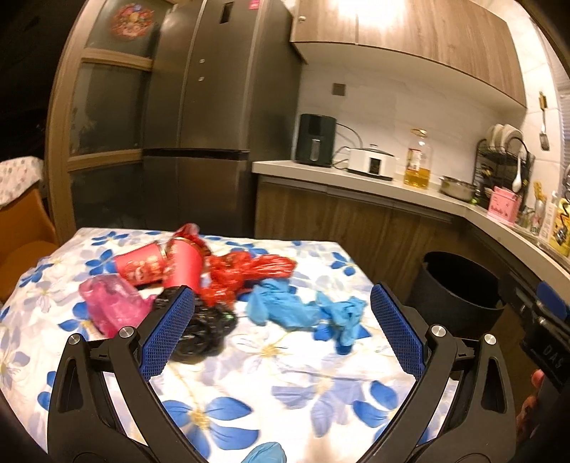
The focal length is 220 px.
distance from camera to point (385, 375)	7.7 in.
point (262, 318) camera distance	10.3 in.
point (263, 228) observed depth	41.5 in.
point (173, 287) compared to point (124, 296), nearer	Point (124, 296).
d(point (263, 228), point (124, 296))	34.5 in.
